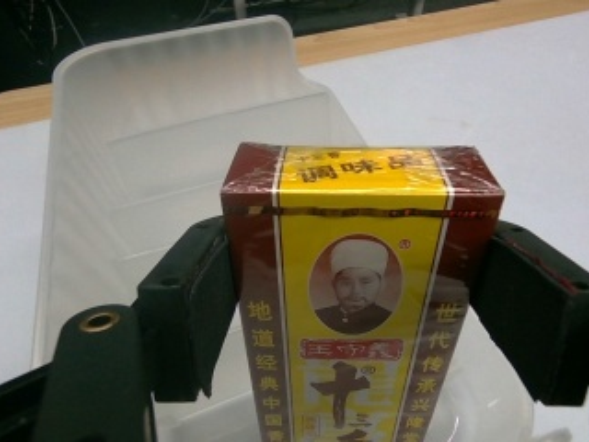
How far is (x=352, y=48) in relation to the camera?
413mm

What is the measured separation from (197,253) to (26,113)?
1.227 ft

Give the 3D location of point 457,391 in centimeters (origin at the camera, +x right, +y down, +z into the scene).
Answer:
(7.4, 7.7, 17.6)

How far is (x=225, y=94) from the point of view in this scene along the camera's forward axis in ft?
0.807

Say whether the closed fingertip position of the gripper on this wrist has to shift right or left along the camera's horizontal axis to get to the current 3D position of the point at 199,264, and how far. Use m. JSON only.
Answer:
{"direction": "left", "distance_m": 0.033}

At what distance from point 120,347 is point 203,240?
0.090ft

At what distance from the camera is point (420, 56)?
36.7 centimetres

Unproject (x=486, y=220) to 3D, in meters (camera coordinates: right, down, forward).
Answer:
(0.040, 0.000, 0.080)

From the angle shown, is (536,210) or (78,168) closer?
(78,168)

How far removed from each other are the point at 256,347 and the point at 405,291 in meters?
0.039

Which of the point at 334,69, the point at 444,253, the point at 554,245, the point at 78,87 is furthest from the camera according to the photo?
the point at 334,69

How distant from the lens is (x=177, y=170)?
0.236 metres

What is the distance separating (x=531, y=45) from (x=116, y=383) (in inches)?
17.78

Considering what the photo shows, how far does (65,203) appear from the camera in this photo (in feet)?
0.492

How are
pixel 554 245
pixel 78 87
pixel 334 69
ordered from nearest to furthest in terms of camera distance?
1. pixel 78 87
2. pixel 554 245
3. pixel 334 69

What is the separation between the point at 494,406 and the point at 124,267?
167 mm

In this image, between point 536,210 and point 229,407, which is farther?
point 536,210

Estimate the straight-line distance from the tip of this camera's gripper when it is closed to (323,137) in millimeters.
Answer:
145

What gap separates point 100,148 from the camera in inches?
8.26

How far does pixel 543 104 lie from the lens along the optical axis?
31.7 cm

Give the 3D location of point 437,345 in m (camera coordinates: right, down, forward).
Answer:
(0.035, 0.030, 0.096)

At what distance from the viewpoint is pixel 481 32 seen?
0.392 m

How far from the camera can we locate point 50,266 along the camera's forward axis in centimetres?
12.6

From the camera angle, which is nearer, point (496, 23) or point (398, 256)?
point (398, 256)

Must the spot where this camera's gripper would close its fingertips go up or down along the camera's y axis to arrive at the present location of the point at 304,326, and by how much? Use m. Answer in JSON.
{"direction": "down", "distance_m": 0.018}

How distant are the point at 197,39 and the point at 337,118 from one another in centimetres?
8.8

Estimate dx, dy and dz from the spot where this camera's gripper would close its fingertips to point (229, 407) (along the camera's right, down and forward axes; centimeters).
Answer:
(-4.5, 7.7, 6.9)
